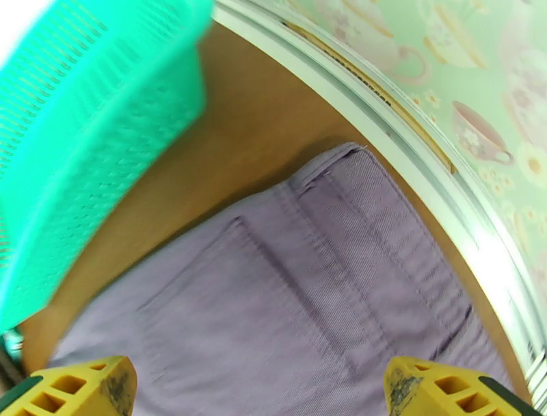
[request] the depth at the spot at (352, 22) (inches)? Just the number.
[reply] 8.1
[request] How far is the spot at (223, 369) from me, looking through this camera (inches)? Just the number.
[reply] 7.8
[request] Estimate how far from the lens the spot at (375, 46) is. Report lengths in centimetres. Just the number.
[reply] 20.9
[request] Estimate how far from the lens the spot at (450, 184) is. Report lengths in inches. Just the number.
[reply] 7.9
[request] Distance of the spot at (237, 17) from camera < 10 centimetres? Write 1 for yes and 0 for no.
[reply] 0
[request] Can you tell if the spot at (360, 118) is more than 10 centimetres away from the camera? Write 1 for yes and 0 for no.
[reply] 1
